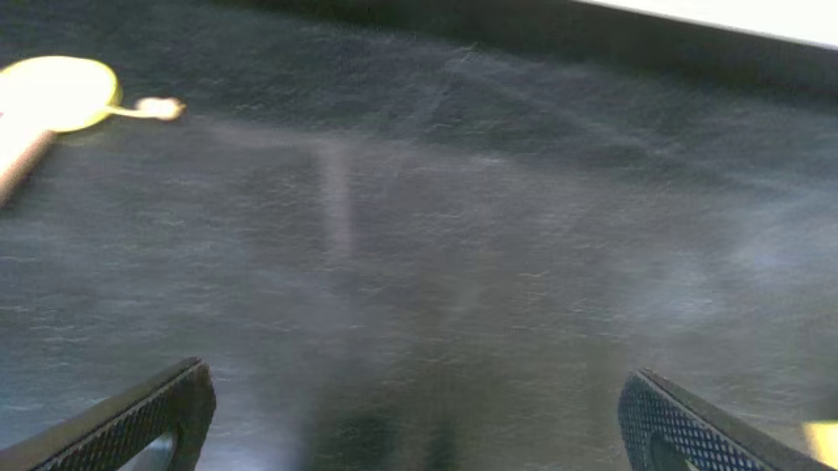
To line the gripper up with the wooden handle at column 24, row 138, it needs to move 21.3 cm left.
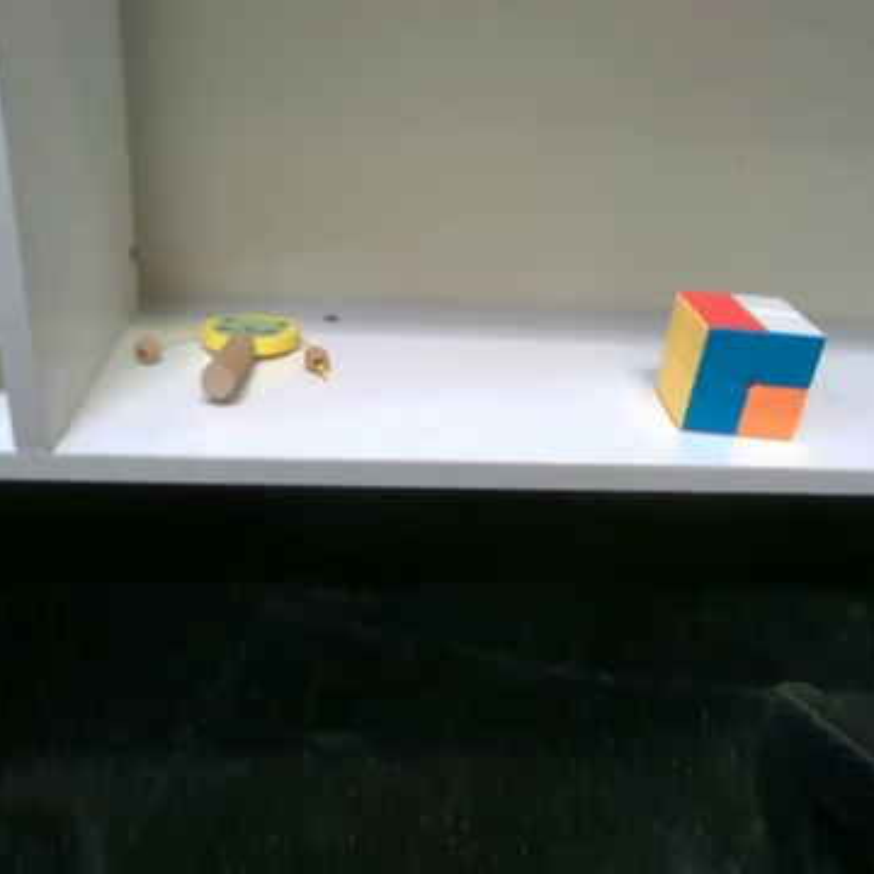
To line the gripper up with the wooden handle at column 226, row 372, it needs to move 7.3 cm left.
